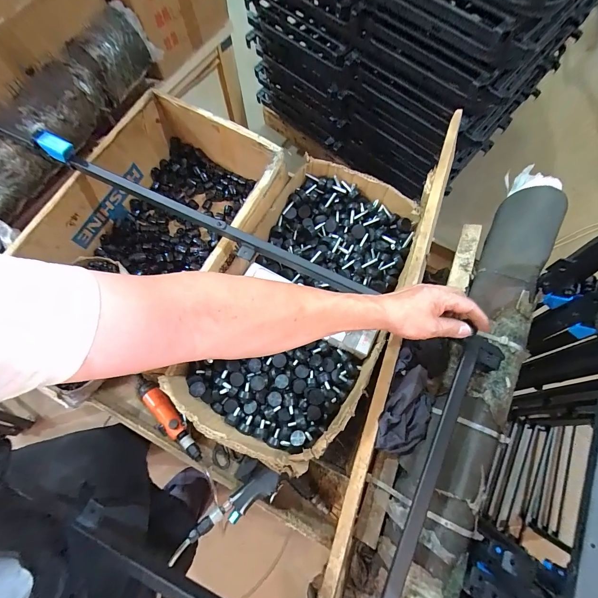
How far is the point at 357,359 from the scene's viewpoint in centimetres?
61.3

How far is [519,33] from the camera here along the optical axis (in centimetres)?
72.9

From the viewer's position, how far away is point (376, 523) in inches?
17.82

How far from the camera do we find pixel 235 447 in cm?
49.3

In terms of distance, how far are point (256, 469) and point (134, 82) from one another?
40.45 inches

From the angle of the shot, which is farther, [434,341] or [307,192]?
[307,192]

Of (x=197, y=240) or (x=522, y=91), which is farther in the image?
(x=522, y=91)

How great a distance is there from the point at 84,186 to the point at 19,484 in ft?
1.756

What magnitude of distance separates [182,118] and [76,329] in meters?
0.669

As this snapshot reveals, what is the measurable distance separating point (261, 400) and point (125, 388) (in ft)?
1.172

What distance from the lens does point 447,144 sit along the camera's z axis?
0.622 meters

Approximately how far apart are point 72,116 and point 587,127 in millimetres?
2197

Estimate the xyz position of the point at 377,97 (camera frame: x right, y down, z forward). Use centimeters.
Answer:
(29.5, -75.3, 113.1)

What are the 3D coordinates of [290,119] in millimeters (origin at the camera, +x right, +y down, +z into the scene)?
(-45, -966, 1636)

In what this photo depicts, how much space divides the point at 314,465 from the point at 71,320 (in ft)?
1.933

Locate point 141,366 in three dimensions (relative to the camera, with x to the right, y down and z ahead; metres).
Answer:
(-0.142, 0.062, 0.272)

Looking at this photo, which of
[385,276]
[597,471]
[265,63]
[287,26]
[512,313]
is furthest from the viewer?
[265,63]

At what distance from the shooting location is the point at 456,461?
0.438m

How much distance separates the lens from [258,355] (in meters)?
0.368

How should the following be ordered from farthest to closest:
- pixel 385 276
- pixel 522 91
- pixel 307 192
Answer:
pixel 522 91
pixel 307 192
pixel 385 276

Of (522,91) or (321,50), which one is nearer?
(522,91)

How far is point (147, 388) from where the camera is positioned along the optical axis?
2.168ft

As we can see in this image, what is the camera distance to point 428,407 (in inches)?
18.69
